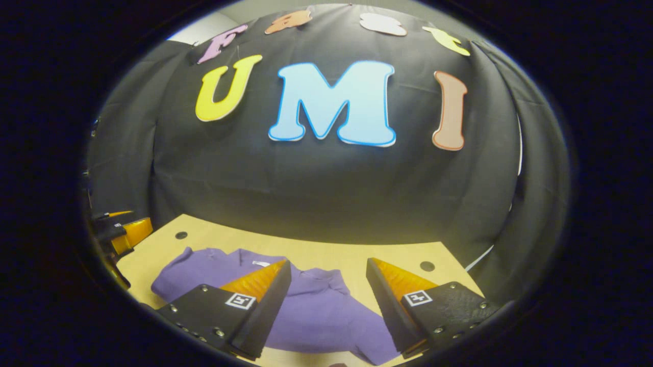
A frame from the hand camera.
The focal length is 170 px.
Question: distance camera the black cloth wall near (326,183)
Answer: approx. 451 millimeters

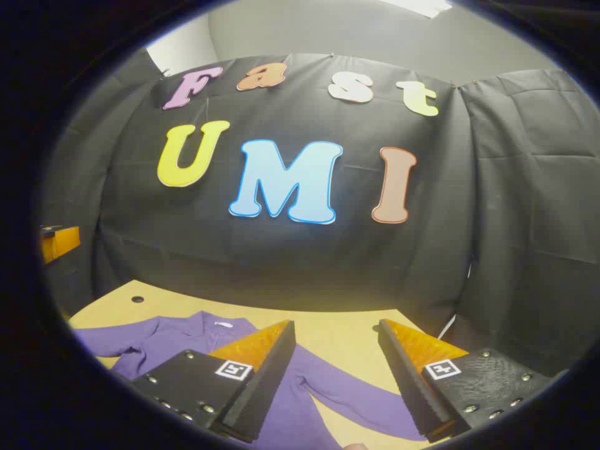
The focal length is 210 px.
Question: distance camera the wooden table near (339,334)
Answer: approx. 493 millimeters

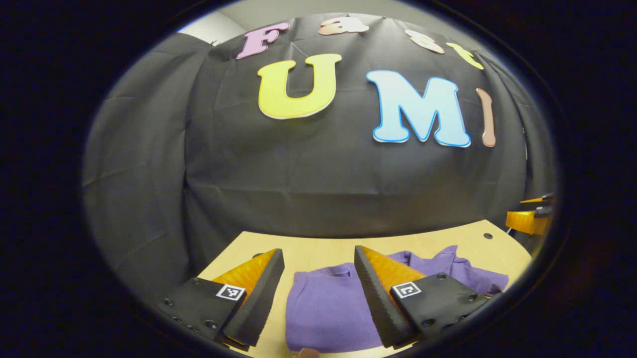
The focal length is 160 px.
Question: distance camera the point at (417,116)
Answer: approx. 397 millimeters

